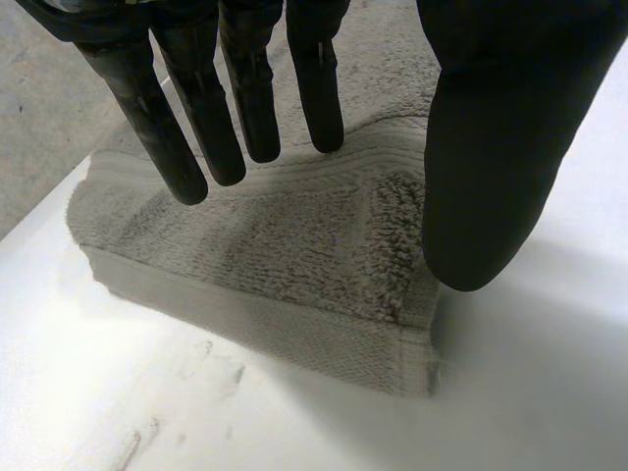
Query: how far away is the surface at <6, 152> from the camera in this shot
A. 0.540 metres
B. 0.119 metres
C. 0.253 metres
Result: A
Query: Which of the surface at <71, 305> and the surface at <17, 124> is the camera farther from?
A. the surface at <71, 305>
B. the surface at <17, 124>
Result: B
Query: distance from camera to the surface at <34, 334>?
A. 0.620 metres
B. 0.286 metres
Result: B
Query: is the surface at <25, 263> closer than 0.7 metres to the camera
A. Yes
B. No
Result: A
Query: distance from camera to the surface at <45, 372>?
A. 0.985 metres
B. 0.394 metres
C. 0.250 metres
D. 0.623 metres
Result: C
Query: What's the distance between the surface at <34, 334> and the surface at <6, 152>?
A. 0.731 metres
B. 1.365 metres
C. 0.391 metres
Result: C
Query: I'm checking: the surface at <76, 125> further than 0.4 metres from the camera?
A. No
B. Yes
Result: B
